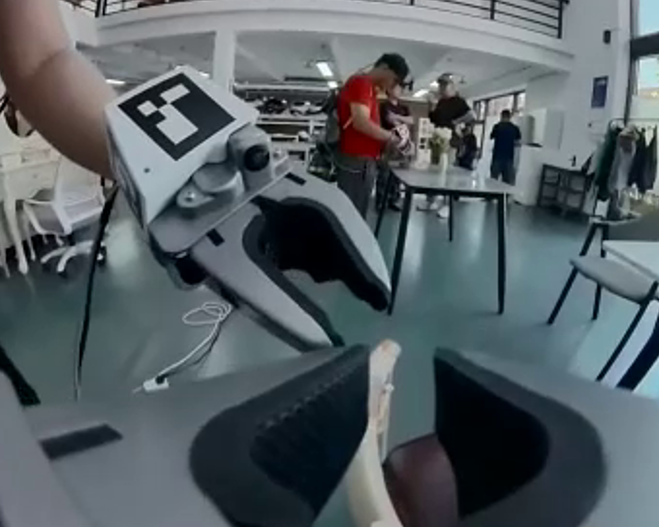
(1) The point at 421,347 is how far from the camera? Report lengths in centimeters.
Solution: It's roughly 143.7 cm from the lens.
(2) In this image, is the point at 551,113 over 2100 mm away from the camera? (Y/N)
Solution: Y
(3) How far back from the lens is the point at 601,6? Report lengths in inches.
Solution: About 75.7 in from the camera.
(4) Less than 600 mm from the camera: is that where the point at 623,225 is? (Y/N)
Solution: N
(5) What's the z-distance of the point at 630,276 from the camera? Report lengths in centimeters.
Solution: Roughly 95.6 cm.
